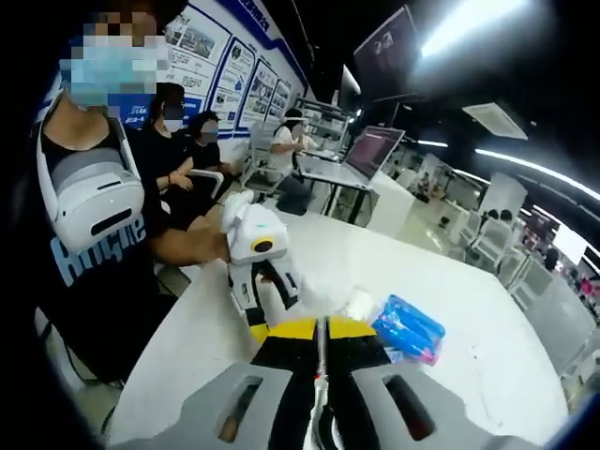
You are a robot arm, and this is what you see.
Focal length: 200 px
Question: Nearer to camera: pixel <318, 111>, or pixel <286, 347>?
Answer: pixel <286, 347>

Question: How far is pixel <333, 278> from where the picture was taken? I need it in m. Roughly is fine.
Answer: 0.4

Question: Is pixel <239, 119> set back farther from the camera than pixel <433, 142>?
Answer: Nope

Question: What's the depth of pixel <323, 128> in this frame? I need it in m. Roughly is fine.
Answer: 4.4

Question: I want to know how far pixel <449, 150> is from the camera. I need it in m. Roughly is fine.
Answer: 4.0

Question: distance pixel <239, 119> and pixel <323, 128>
I need it in m. Roughly is fine.
Answer: 2.7

